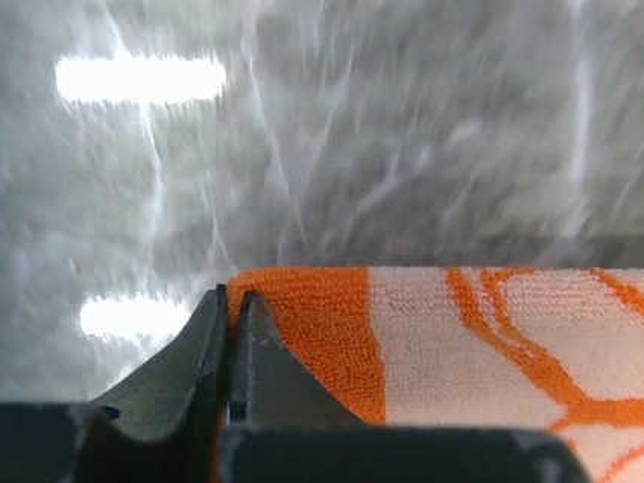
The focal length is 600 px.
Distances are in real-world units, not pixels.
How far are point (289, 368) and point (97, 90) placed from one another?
0.107 meters

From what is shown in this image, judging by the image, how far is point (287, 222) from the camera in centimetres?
17.6

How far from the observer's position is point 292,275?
0.531 ft

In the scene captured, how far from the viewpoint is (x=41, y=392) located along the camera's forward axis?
183mm

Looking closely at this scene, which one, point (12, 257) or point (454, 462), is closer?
point (454, 462)

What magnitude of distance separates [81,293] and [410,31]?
0.123 meters

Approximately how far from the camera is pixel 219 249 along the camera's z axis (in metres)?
0.176

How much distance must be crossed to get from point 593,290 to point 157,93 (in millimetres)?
135

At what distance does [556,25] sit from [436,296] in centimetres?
8.1

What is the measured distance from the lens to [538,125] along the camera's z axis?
0.573ft

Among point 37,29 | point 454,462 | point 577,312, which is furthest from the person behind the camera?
point 577,312

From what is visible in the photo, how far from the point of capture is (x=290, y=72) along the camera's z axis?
16.5 centimetres

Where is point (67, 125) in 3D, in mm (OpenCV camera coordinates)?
(-72, -33, 162)

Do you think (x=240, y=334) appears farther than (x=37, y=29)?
No

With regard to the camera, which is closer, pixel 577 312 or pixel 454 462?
pixel 454 462

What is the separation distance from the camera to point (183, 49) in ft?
0.526

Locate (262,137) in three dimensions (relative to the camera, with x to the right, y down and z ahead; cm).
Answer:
(-1.7, -3.0, 16.8)

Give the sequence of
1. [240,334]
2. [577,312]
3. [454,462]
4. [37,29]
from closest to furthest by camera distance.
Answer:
[454,462] → [240,334] → [37,29] → [577,312]

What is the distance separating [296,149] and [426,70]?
0.137ft

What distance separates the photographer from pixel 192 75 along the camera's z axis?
0.162 meters

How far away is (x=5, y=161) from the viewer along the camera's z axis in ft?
0.535

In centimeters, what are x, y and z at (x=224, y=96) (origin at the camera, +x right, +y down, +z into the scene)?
(-2.8, -4.1, 16.5)

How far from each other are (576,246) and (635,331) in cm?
2.9
